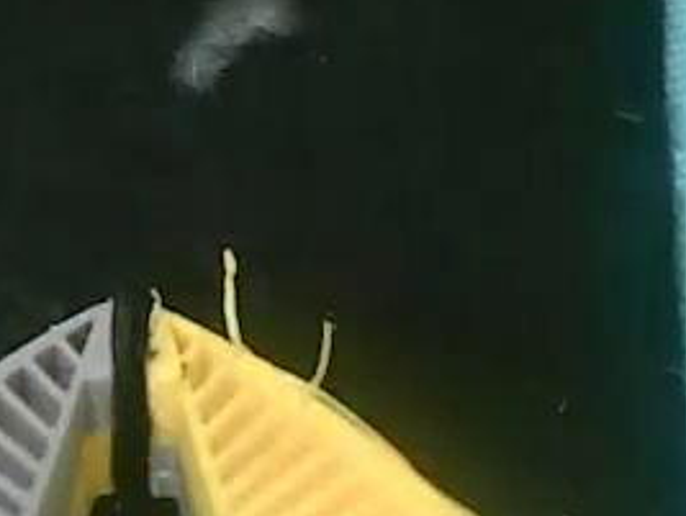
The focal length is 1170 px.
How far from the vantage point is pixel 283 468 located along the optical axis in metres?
0.107

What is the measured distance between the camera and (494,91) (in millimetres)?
140

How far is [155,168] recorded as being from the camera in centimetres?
13.4

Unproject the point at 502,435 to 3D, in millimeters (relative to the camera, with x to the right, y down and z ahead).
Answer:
(18, 20, 140)

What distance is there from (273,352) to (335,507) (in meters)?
0.036

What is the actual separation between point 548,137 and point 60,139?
2.27 inches

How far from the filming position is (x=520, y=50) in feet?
0.461

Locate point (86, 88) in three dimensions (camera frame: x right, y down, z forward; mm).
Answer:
(-30, -20, 133)

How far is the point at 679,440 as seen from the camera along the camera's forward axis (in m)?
0.143

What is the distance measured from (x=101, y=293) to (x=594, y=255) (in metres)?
0.058

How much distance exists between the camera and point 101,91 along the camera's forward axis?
5.24 inches

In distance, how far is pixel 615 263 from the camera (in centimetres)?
14.2

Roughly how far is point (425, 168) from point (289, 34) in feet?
0.074

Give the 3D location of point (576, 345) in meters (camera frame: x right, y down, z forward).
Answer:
(0.027, 0.010, 0.141)

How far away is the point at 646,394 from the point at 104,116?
0.234ft

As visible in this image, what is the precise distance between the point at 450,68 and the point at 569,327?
0.110 ft

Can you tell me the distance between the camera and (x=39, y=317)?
13.2cm

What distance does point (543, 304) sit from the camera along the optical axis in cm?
14.1
